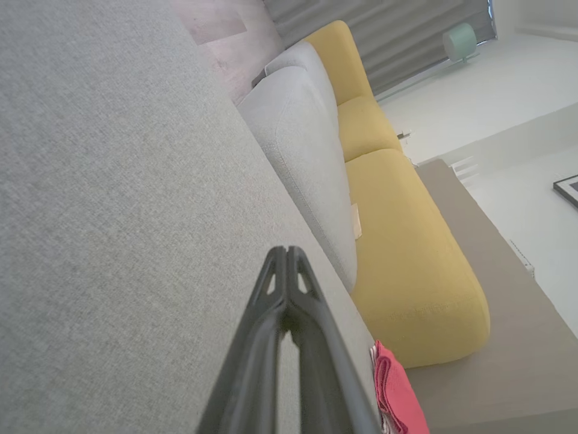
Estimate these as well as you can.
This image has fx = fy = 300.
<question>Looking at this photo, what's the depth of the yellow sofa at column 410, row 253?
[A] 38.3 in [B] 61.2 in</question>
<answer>[A] 38.3 in</answer>
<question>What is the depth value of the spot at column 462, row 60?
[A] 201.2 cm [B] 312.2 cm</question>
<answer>[B] 312.2 cm</answer>
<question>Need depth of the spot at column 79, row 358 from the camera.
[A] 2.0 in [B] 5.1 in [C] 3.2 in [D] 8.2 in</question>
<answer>[B] 5.1 in</answer>
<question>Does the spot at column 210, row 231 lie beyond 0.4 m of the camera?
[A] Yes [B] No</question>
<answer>[B] No</answer>
